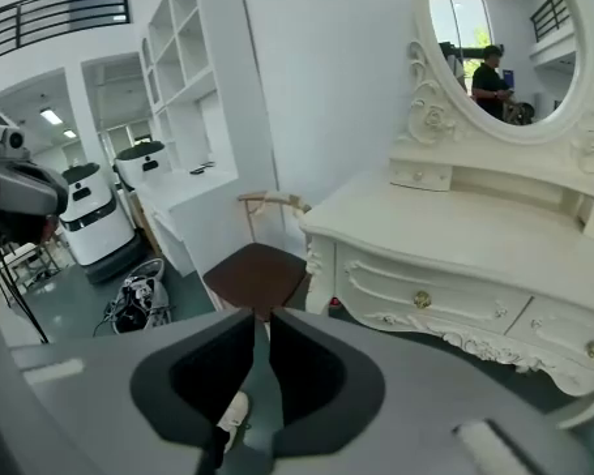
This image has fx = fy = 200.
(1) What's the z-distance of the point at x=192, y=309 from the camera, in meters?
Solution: 1.21 meters
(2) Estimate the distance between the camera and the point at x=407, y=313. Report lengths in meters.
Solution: 0.42 meters
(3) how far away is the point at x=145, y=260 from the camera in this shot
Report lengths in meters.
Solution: 1.66 meters
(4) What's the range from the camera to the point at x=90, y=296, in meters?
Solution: 1.24 meters
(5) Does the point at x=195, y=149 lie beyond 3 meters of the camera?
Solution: no
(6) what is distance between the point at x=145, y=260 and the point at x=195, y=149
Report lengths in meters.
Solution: 1.26 meters
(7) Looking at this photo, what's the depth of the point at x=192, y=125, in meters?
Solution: 1.23 meters
